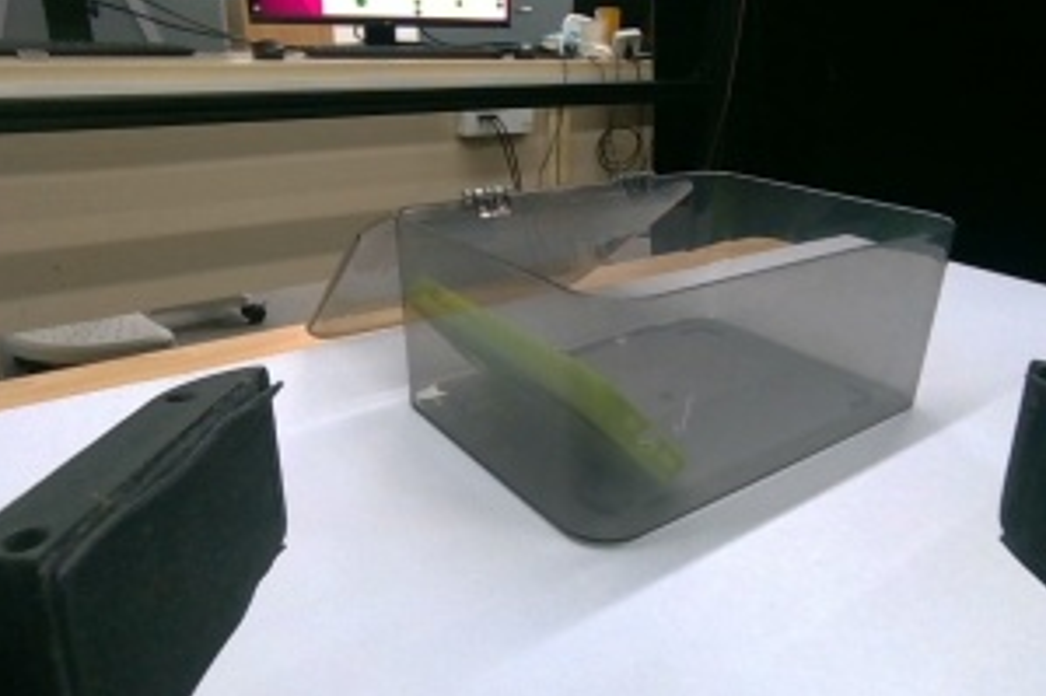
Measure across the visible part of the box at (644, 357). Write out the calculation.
Actual size ~ 25.1 cm
Endpoints: (412, 379), (928, 331)
Size in pixels = sqrt((928 - 412)**2 + (379 - 331)**2) = 518 px
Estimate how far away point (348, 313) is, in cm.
45.5
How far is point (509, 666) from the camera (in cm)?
22.8
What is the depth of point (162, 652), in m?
0.07
